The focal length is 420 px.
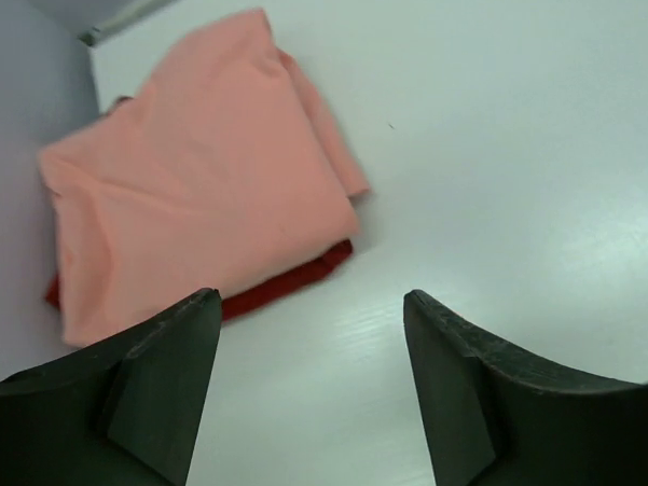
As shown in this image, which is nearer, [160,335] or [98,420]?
[98,420]

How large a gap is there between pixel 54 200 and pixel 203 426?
0.237m

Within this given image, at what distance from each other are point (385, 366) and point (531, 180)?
0.179m

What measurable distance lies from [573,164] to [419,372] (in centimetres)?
25.7

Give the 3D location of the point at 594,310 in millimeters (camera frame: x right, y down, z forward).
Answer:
(186, 47, 285)

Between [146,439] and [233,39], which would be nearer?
[146,439]

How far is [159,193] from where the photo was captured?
0.345m

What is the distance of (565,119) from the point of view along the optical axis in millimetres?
318

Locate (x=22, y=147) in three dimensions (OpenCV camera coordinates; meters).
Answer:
(-0.275, -0.087, 0.383)

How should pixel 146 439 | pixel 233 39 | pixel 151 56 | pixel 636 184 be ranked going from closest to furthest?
pixel 146 439, pixel 636 184, pixel 233 39, pixel 151 56

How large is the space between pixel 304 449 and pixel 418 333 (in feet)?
0.782

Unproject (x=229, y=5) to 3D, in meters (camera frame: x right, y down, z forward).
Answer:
(-0.099, -0.246, 0.440)

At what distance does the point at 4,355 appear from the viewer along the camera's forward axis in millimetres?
304

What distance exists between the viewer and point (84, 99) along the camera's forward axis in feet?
1.594

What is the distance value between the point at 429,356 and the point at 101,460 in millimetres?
81

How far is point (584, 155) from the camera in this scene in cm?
30.8

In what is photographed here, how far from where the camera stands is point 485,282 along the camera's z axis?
0.310 metres

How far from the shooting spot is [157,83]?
353mm

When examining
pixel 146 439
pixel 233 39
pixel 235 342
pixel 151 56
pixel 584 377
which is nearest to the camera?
pixel 584 377

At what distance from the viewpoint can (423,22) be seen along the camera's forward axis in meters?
0.370

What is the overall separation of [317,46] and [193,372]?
353mm

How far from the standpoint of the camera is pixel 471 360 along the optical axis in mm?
83
